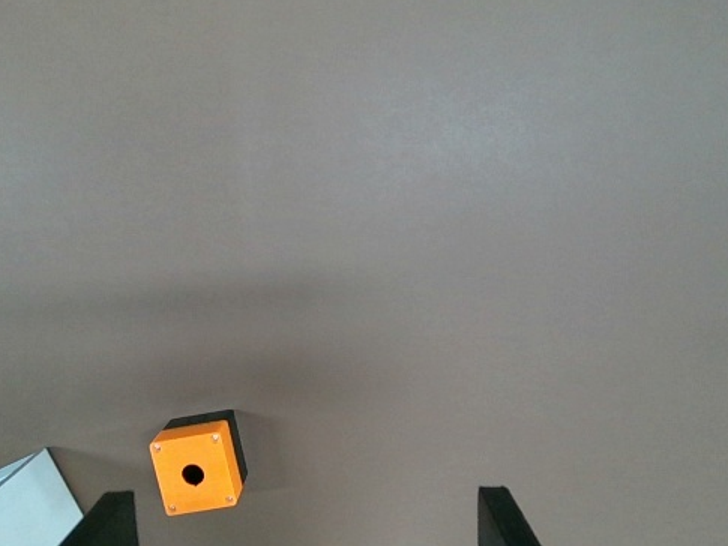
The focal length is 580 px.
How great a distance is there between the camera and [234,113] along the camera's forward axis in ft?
1.872

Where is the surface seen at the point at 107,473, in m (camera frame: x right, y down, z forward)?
(-0.281, 0.219, 0.618)

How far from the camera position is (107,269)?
0.590m

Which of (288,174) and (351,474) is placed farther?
(351,474)

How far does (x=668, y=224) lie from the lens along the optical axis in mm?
587

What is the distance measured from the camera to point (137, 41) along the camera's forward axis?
0.561 m

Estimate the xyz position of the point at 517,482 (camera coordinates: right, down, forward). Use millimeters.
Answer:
(164, 225, 623)

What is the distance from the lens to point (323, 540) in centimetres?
63.1

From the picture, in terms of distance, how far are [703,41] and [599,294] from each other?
259 mm

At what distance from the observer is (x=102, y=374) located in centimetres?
60.4

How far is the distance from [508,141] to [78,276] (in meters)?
0.456

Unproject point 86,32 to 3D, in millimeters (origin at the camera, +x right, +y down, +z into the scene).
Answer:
(-271, -235, 560)

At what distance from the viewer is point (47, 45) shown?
0.561 meters

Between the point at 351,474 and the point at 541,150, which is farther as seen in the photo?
the point at 351,474

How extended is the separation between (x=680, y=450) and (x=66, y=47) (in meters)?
0.752

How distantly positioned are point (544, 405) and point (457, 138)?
29.0cm

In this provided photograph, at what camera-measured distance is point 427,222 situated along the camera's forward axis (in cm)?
58.6

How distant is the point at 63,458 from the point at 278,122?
0.429 m

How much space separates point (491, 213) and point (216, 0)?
337mm

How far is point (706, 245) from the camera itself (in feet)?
1.934

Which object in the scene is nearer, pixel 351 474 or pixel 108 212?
pixel 108 212
